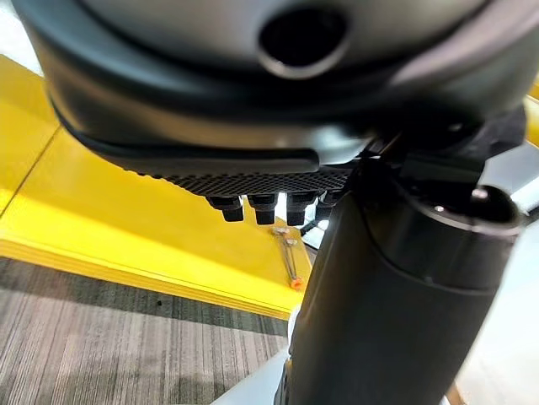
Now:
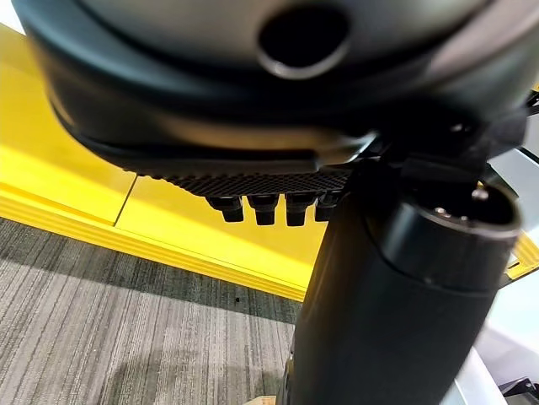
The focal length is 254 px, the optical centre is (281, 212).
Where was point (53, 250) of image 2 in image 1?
out of view
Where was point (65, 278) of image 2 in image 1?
out of view
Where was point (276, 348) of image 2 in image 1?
[199, 351]
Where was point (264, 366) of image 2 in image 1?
[182, 371]
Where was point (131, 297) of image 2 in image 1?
[27, 302]
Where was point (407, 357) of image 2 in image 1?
on the gripper
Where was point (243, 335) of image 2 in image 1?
[162, 340]
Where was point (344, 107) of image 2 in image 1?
on the gripper
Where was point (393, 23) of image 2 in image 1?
on the gripper
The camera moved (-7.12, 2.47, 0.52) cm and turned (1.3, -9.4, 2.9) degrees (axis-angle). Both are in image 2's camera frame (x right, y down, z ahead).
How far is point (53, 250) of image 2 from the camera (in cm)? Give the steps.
Same point in image 1: out of view, so can't triangulate
Depth by eye: about 50.3 cm
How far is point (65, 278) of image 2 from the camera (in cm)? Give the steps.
Same point in image 1: out of view, so can't triangulate
Depth by eye: about 48.6 cm
